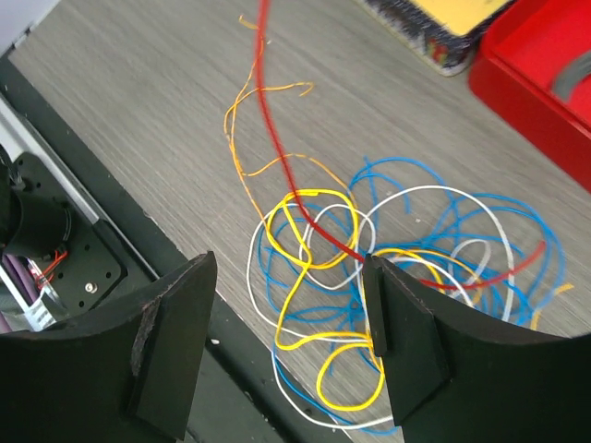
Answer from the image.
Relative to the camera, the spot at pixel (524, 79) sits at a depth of 10.3 in.
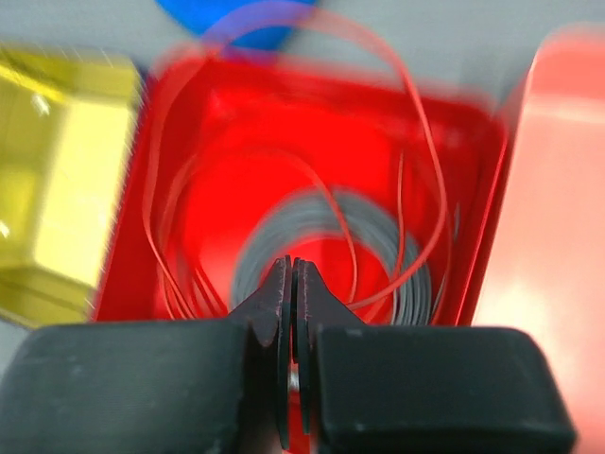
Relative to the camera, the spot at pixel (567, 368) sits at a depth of 1.2 in.
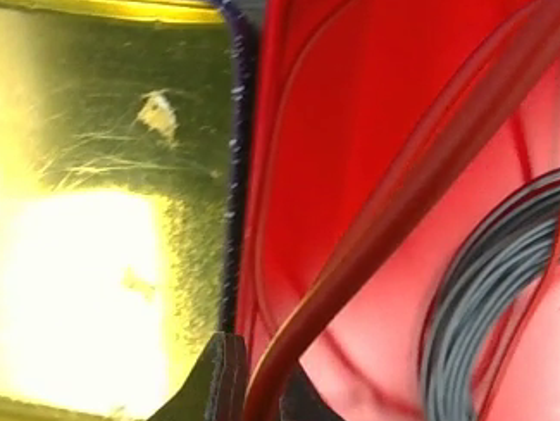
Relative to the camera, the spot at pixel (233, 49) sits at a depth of 6.2 in.
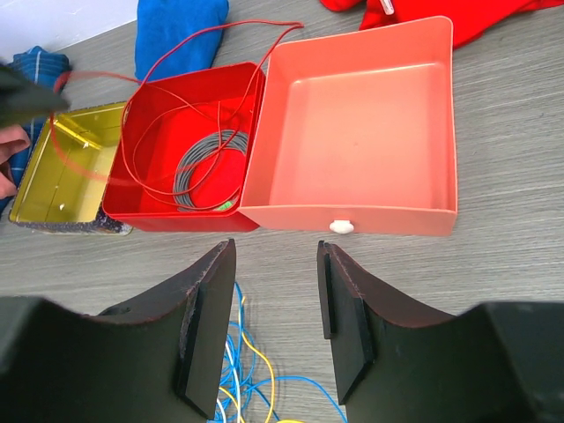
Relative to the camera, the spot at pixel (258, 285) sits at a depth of 13.9 in.
